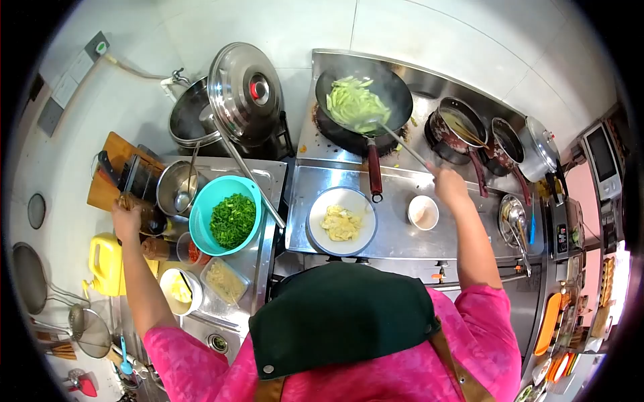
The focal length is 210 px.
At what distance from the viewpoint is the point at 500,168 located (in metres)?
0.70

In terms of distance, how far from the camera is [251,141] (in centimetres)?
81.7

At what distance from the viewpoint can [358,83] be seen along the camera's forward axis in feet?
2.27

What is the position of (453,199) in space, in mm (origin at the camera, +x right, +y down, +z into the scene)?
(248, -9, 340)

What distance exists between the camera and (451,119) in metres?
0.69

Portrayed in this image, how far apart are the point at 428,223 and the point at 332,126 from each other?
44.6cm

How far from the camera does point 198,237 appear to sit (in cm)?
50.0

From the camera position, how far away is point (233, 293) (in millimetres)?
512

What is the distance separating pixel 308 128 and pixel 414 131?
16.12 inches

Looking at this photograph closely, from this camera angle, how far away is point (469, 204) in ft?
1.07

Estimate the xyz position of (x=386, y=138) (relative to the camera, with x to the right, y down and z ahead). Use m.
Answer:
(0.201, -0.218, 0.631)

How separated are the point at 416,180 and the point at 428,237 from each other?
0.21 m

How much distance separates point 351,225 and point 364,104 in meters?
0.45

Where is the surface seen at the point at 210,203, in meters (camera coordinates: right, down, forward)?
(-0.357, -0.003, 0.580)

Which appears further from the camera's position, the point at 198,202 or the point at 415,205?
the point at 415,205

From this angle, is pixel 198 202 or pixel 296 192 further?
pixel 296 192

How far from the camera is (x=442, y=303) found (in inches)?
9.61

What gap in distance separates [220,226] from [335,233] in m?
0.34

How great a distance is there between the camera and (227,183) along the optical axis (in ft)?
1.98

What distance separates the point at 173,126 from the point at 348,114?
0.78 metres
